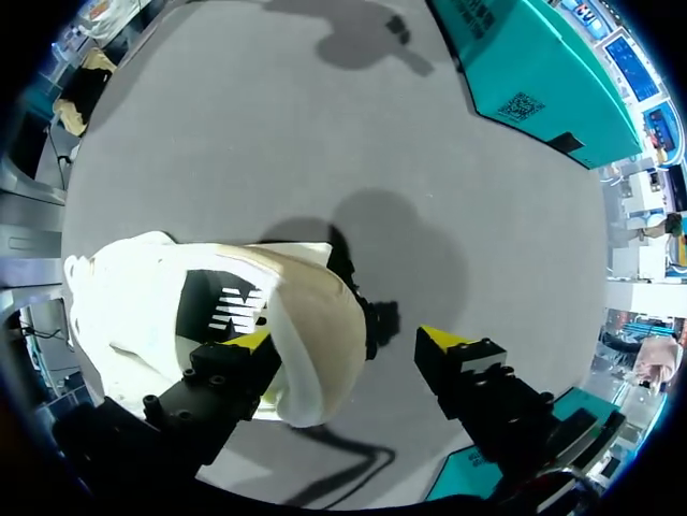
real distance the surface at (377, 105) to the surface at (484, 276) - 18cm
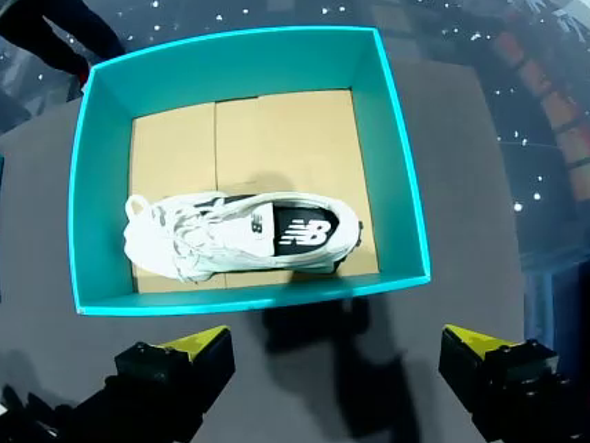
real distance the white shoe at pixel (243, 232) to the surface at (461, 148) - 38cm
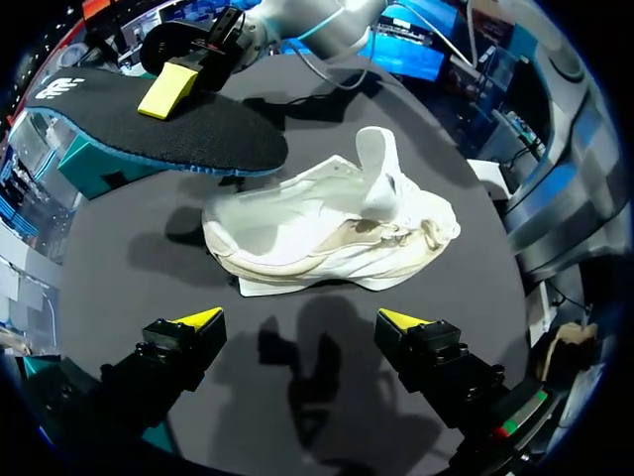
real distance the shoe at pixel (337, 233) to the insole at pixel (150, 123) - 14cm
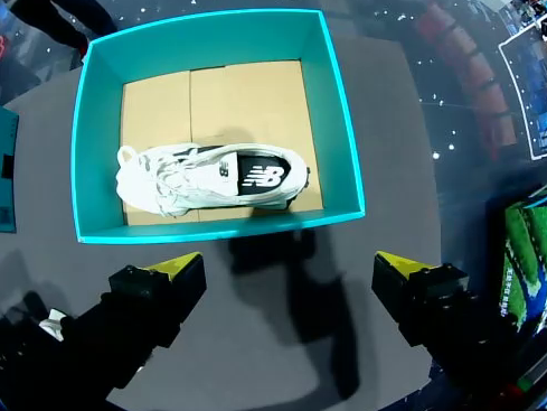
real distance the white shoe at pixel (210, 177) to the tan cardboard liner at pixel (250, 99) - 18cm
